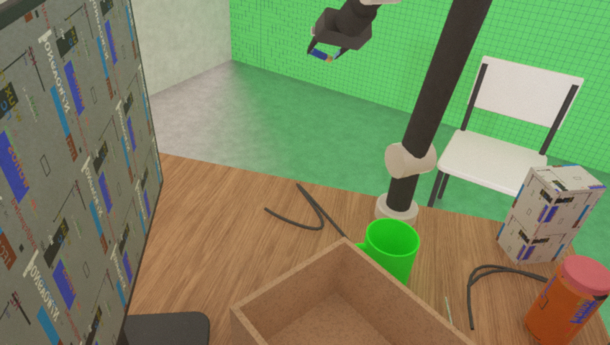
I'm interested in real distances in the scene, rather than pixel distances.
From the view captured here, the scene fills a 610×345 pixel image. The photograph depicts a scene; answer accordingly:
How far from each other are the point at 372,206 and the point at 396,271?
9.23 inches

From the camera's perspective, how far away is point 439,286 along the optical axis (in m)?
0.689

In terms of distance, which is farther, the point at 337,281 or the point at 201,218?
the point at 201,218

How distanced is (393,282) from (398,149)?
0.256m

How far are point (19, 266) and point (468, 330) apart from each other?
600mm

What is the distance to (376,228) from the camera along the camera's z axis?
67.8 centimetres

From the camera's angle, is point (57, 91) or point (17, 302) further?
point (57, 91)

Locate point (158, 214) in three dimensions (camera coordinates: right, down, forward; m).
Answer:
(-0.286, 0.082, 0.786)

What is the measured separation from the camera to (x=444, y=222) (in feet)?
2.694

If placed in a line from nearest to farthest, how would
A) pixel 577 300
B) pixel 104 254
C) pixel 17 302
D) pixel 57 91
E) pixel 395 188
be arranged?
pixel 17 302
pixel 57 91
pixel 104 254
pixel 577 300
pixel 395 188

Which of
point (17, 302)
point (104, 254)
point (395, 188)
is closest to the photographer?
point (17, 302)

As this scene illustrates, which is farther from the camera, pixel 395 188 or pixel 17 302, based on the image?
pixel 395 188

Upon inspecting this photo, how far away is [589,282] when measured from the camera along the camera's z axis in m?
0.530

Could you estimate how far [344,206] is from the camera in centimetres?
84.1

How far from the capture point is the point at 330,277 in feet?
2.043

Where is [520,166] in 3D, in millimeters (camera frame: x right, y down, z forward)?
(991, -28, 1852)

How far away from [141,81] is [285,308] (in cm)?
37.3

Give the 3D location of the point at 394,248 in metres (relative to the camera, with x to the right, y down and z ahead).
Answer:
(0.157, 0.133, 0.705)

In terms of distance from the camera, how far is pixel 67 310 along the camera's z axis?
318 mm

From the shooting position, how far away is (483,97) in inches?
77.16

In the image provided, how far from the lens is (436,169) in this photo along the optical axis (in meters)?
2.596

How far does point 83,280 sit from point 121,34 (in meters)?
0.277

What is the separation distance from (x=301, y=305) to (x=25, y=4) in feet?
1.615
